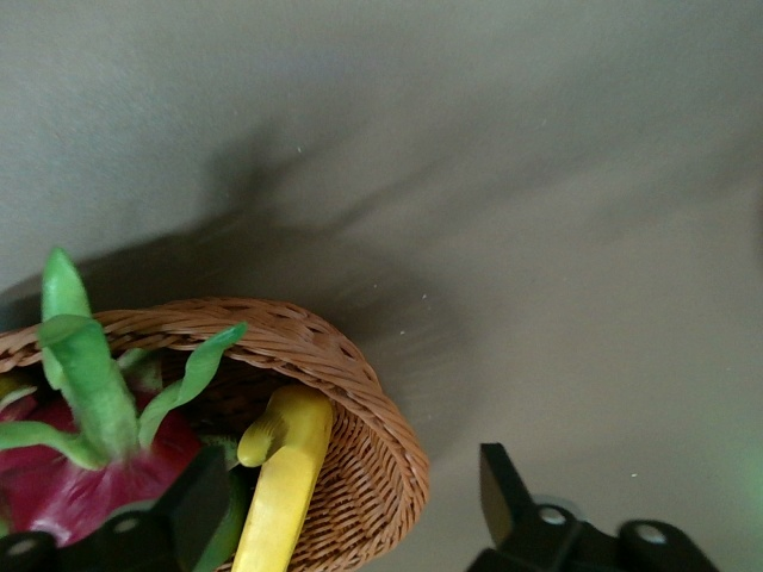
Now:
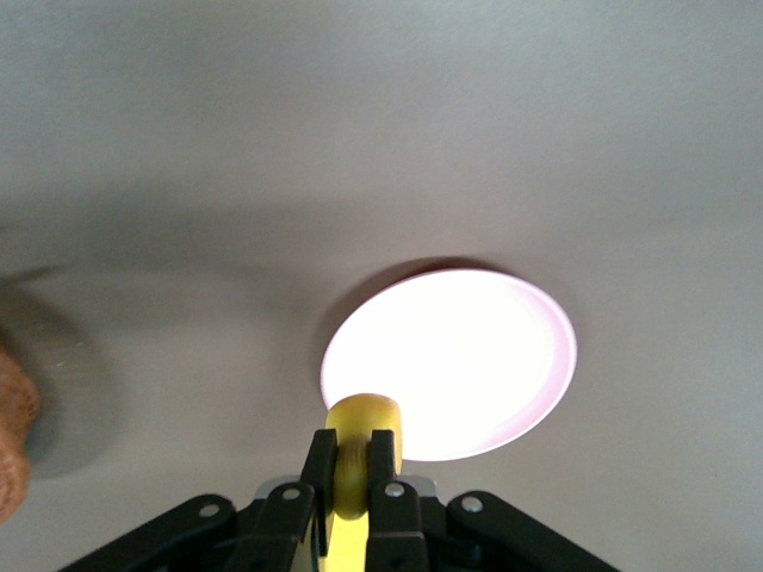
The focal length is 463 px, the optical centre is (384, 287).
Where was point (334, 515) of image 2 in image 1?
moved
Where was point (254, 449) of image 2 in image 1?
[653, 386]
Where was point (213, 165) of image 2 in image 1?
out of view
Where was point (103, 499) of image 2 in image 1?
[459, 494]
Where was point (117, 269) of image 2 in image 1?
[467, 165]
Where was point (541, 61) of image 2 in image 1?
out of view
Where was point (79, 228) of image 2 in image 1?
[413, 115]
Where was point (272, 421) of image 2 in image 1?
[683, 336]
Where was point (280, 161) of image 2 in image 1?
out of view
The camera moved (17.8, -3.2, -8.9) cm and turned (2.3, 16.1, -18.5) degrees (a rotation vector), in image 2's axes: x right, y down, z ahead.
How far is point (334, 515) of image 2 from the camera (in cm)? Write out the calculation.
Match in image 1: it moved, so can't triangulate
Depth by eye ≈ 14.0 cm
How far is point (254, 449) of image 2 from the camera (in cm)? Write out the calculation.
Match in image 1: (653, 386)
Lens distortion: small
Corrected for the turn = (653, 386) rotated by (-2.3, -16.1, 18.5) degrees = (462, 448)
Disparity in x = 462 - 254 = 208 px
Pixels from centre = 462 - 384 = 78 px
Depth = (focal length × move right - pixels from centre × move ahead) / disparity = (463 × 17.8 - 78 × (-8.9)) / 208 = (8241.4 - (-694.2)) / 208 = 8935.6 / 208 = 43.0 cm
